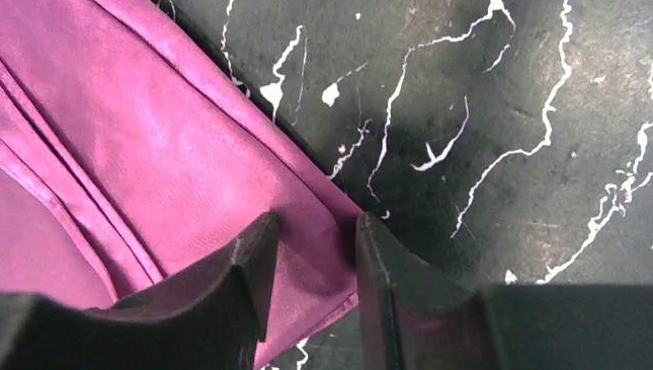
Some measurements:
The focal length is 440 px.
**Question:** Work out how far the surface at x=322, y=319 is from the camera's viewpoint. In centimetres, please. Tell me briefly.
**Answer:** Estimated at 16.7 centimetres.

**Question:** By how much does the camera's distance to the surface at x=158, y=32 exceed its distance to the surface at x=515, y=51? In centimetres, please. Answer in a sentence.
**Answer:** It's 2.9 centimetres farther away.

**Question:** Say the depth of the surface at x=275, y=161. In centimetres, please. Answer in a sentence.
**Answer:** That's 15.1 centimetres.

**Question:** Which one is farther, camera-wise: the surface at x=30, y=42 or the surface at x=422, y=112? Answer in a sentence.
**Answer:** That's the surface at x=30, y=42.

